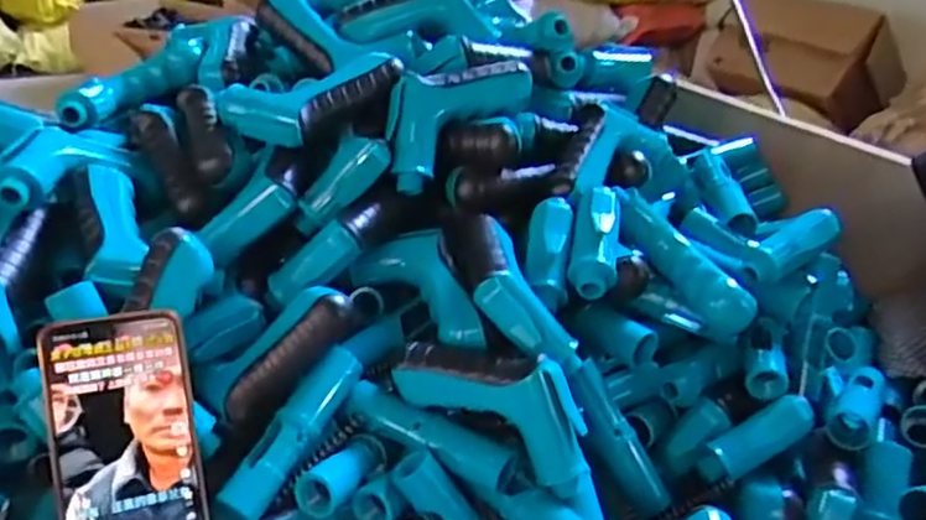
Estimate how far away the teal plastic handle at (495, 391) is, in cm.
51.8
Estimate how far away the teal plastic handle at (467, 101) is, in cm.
62.2
